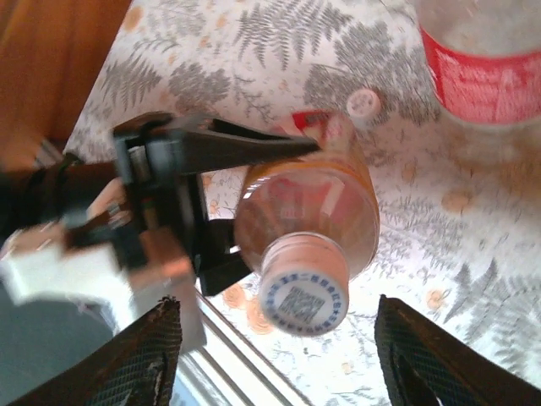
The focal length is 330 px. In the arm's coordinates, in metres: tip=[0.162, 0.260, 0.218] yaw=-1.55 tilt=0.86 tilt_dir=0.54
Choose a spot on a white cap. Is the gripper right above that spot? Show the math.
White cap: pixel (303, 296)
Going straight down, the gripper lands at: (295, 313)
Error right in the picture ≈ 0.003 m
Error up in the picture ≈ 0.006 m
Picture right, in the arm's axes = (cos(yaw), sin(yaw)) = (cos(-1.55), sin(-1.55)) = (0.021, -1.000)
Picture up, in the arm's axes = (-sin(yaw), cos(yaw)) = (1.000, 0.021)
Move = error right × picture right + error up × picture up = 0.003 × (0.021, -1.000) + 0.006 × (1.000, 0.021) = (0.006, -0.003) m
Target = tip + move = (0.162, 0.260) + (0.006, -0.003) = (0.168, 0.257) m
Length of the move = √(0.006² + (-0.003)²) = 0.007 m
Lined up (within 0.02 m)? 0.007 < 0.02, so yes
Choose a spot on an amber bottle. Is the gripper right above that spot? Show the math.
Amber bottle: pixel (342, 199)
Going straight down, the gripper lands at: (295, 313)
Error right in the picture ≈ 0.009 m
Error up in the picture ≈ 0.043 m
Picture right, in the arm's axes = (cos(yaw), sin(yaw)) = (cos(-1.55), sin(-1.55)) = (0.021, -1.000)
Picture up, in the arm's axes = (-sin(yaw), cos(yaw)) = (1.000, 0.021)
Move = error right × picture right + error up × picture up = 0.009 × (0.021, -1.000) + 0.043 × (1.000, 0.021) = (0.043, -0.008) m
Target = tip + move = (0.162, 0.260) + (0.043, -0.008) = (0.205, 0.252) m
Length of the move = √(0.043² + (-0.008)²) = 0.044 m
Lined up (within 0.02 m)? 0.044 ≥ 0.02, so no
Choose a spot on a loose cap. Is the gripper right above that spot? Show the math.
Loose cap: pixel (363, 104)
Going straight down, the gripper lands at: (295, 313)
Error right in the picture ≈ -0.014 m (measured parallel to the ground, though from here the point appears right of the landing spot)
Error up in the picture ≈ 0.171 m
Picture right, in the arm's axes = (cos(yaw), sin(yaw)) = (cos(-1.55), sin(-1.55)) = (0.021, -1.000)
Picture up, in the arm's axes = (-sin(yaw), cos(yaw)) = (1.000, 0.021)
Move = error right × picture right + error up × picture up = -0.014 × (0.021, -1.000) + 0.171 × (1.000, 0.021) = (0.171, 0.018) m
Target = tip + move = (0.162, 0.260) + (0.171, 0.018) = (0.333, 0.278) m
Length of the move = √(0.171² + 0.018²) = 0.172 m
Lined up (within 0.02 m)? 0.172 ≥ 0.02, so no
